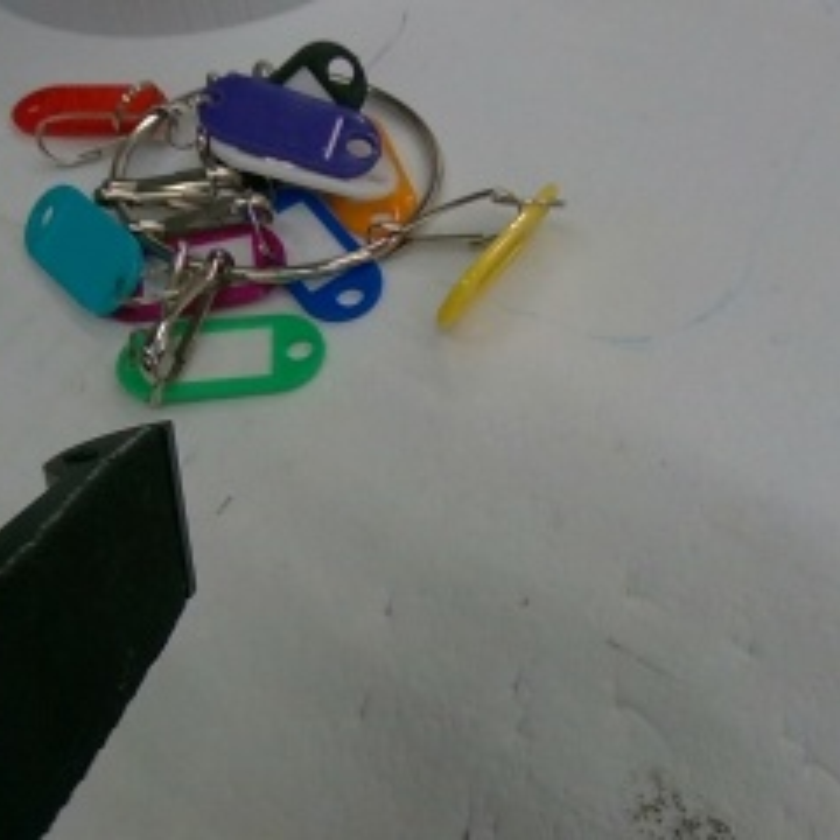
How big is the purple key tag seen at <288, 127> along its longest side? 44 millimetres.
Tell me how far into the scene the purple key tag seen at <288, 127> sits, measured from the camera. 193 millimetres.
